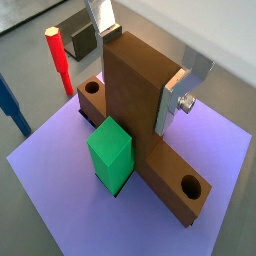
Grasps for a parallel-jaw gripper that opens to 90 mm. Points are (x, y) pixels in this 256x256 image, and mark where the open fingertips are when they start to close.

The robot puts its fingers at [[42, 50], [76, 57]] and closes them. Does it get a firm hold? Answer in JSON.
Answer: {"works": true}

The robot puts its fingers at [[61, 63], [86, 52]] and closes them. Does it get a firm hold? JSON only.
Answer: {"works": false, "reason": "slips"}

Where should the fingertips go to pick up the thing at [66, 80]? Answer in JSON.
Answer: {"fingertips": [[45, 59], [71, 49]]}

